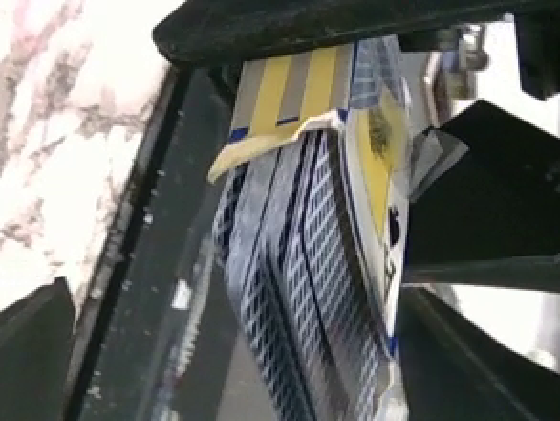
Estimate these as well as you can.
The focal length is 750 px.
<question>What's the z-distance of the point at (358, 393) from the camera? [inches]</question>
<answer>5.3 inches</answer>
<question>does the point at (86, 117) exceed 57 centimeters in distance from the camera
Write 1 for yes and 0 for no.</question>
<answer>0</answer>
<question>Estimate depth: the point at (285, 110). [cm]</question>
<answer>11.8 centimeters</answer>
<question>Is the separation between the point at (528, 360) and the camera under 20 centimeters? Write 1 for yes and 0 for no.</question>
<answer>1</answer>
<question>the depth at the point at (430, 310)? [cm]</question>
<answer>12.7 centimeters</answer>
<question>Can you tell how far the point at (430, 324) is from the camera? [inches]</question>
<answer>4.7 inches</answer>
